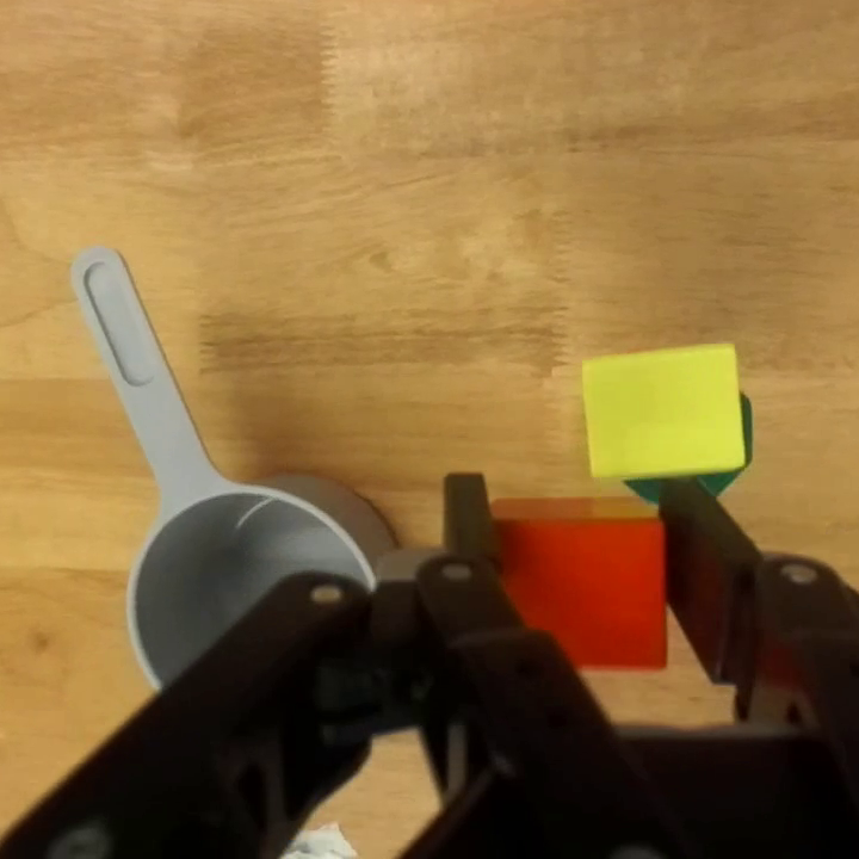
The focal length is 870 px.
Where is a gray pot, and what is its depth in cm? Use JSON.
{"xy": [230, 549], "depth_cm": 32.1}
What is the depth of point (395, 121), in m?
0.306
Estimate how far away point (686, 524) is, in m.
0.152
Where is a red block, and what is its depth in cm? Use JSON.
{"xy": [589, 603], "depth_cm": 15.8}
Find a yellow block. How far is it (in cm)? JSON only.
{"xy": [661, 413], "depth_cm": 19.8}
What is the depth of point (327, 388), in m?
0.323
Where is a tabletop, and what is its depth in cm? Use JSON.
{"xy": [385, 239], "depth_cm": 31.2}
